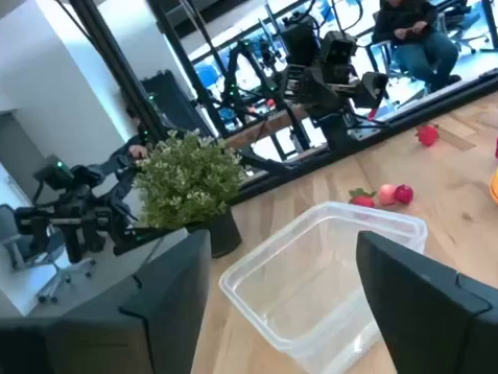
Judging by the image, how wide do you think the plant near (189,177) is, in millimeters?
About 158 mm
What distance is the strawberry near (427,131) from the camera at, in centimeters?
About 59.9 cm
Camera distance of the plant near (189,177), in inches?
About 19.8 in
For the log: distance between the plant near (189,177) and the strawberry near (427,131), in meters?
About 0.419 m
